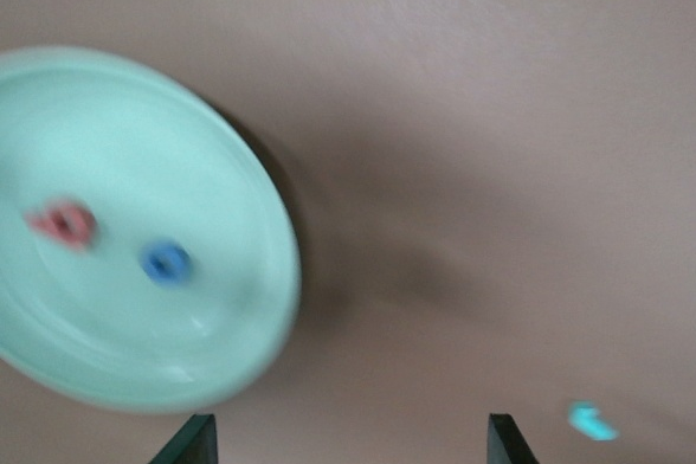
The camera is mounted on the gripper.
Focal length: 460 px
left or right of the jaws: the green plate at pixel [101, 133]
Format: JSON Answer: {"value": "left"}
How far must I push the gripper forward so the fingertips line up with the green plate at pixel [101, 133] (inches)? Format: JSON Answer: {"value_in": 3.4}
